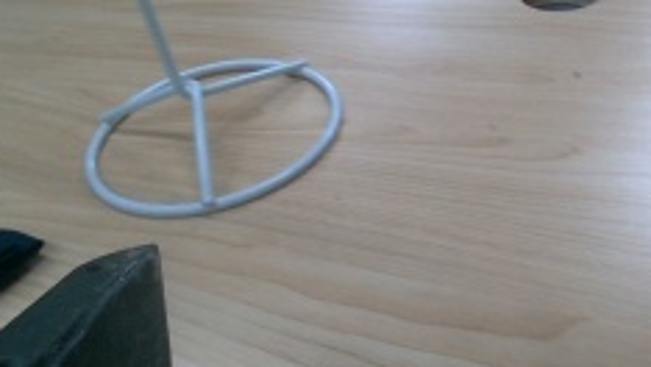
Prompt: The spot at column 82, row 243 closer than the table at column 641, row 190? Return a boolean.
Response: false

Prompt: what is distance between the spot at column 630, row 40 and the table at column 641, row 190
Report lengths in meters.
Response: 0.128m

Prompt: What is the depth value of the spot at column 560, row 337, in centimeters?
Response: 19.7cm

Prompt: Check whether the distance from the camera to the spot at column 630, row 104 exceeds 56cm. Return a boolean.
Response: false

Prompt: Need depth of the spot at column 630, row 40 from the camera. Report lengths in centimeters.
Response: 33.4cm

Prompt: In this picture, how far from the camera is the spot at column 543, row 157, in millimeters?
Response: 269mm

